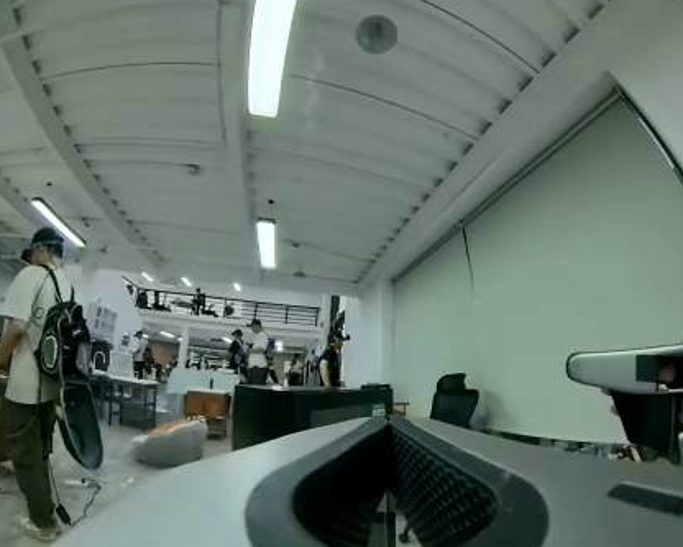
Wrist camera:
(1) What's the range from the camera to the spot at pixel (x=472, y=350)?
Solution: 1.96 m
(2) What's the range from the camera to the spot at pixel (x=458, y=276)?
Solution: 2.30 m
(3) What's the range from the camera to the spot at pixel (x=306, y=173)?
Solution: 2.35 m
